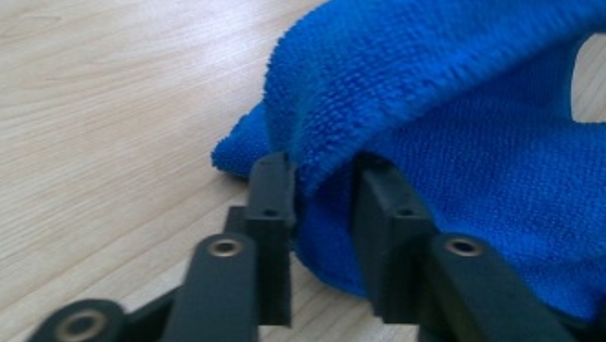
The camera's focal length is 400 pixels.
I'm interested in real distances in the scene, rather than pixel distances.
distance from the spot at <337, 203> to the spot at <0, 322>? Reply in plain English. The vector from the spot at <337, 203> to the spot at <0, 322> has a length of 11.3 cm.
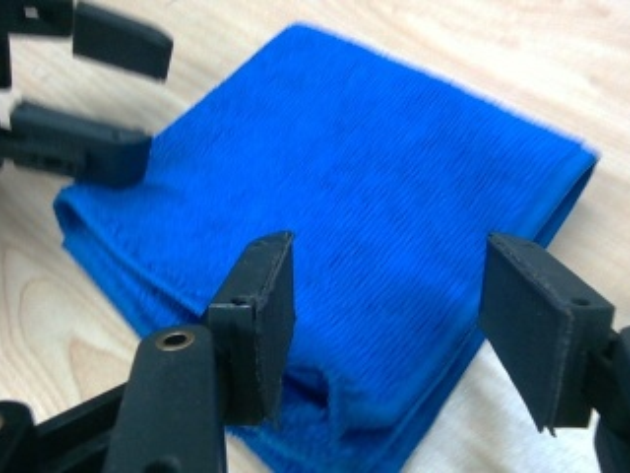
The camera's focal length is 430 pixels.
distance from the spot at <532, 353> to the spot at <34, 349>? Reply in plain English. The vector from the spot at <532, 353> to the spot at <34, 349> has a length of 17.8 cm.
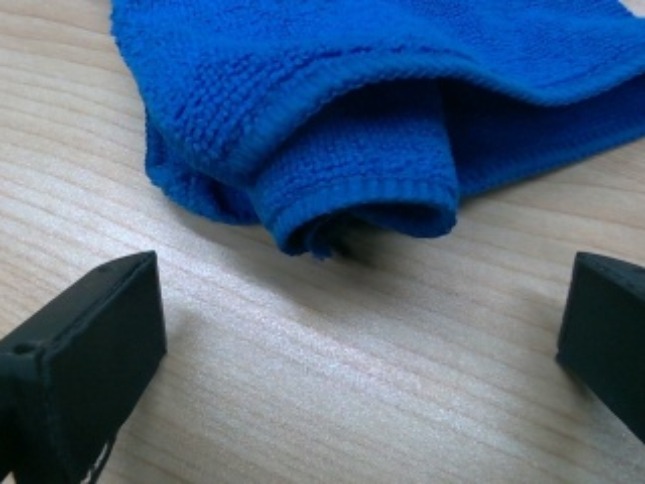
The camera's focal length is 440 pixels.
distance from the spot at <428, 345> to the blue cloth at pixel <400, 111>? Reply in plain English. The vector from the spot at <428, 345> to the blue cloth at pixel <400, 111> has a length of 5.1 cm.
